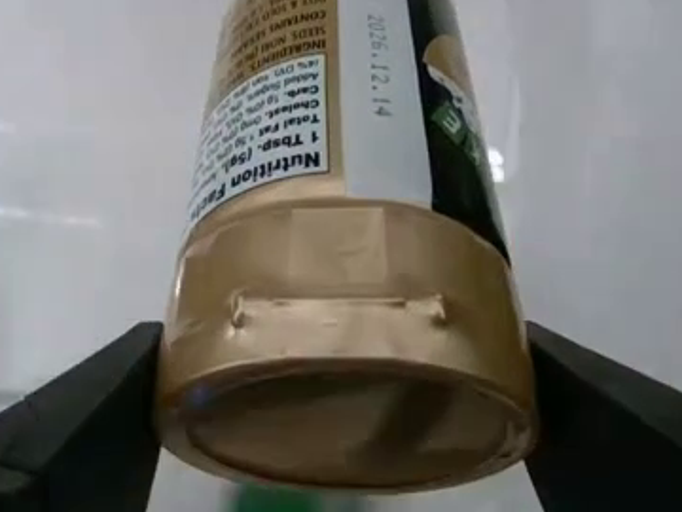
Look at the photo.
Question: How far is pixel column 241, row 222 from where the picture was taken (millimeters)? A rough figure will do.
Answer: 87 millimeters

Question: Tell me how far into the scene pixel column 353, row 213 sits, measured from the camera. Give it in millimeters. A rough figure will do.
Answer: 84 millimeters

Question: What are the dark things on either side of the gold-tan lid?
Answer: The gripper's fingers

Question: Give me the range from the camera to the tan-lidded spice jar located at column 338, row 179. Give it in millimeters. A rough figure will do.
Answer: 87 millimeters

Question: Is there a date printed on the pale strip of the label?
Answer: Yes, a date is printed on the pale strip.

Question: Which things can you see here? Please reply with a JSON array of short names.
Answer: ["container with a gold-tan lid", "black gripper fingers", "pale surface", "blurry green object"]

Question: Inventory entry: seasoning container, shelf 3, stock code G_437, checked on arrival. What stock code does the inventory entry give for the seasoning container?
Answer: G_437

